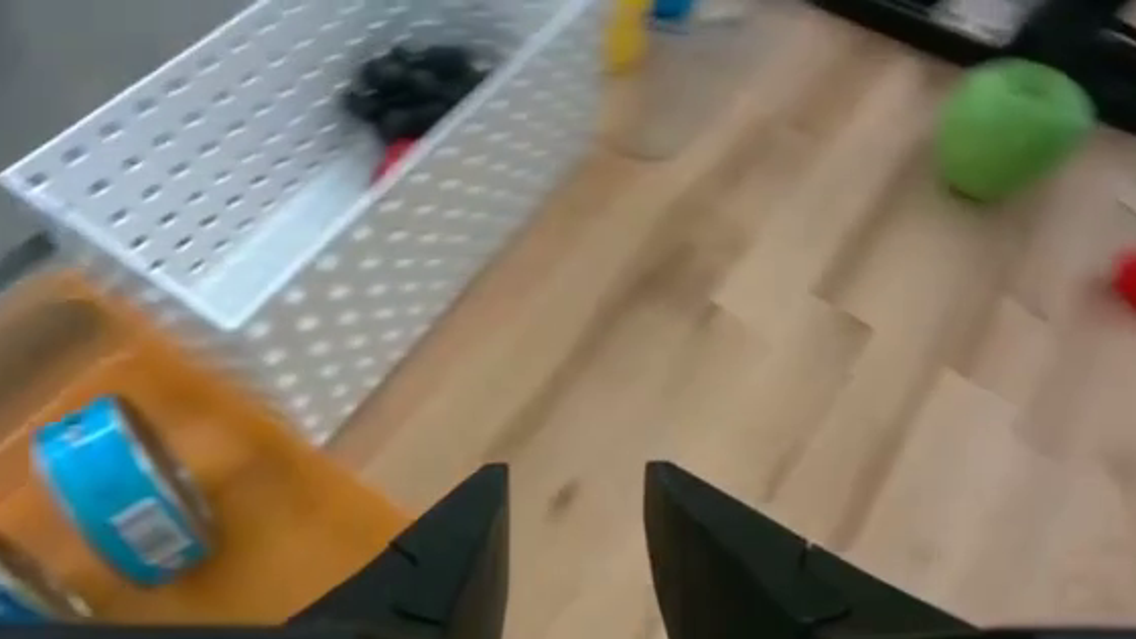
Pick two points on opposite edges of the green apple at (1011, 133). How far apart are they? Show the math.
Physical size ≈ 7.6 cm
Edges: (962, 84), (1049, 171)
Apparent size = sqrt((1049 - 962)^2 + (171 - 84)^2) = 123 px
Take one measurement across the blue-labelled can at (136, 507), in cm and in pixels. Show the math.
Physical size ≈ 7.9 cm
Edges: (67, 416), (184, 569)
Apparent size = sqrt((184 - 67)^2 + (569 - 416)^2) = 193 px
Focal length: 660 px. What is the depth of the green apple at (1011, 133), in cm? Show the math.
Depth = focal length * physical size / apparent size = 660 * 7.6 / 123 = 40.8 cm
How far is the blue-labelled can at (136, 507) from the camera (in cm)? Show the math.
Depth = focal length * physical size / apparent size = 660 * 7.9 / 193 = 27.0 cm
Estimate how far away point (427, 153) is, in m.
0.290
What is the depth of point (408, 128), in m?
0.402
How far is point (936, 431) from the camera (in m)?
0.357
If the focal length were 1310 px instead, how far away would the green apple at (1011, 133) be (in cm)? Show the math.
Depth = focal length * physical size / apparent size = 1310 * 7.6 / 123 = 80.9 cm
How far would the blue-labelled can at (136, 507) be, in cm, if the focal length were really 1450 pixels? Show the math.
Depth = focal length * physical size / apparent size = 1450 * 7.9 / 193 = 59.4 cm
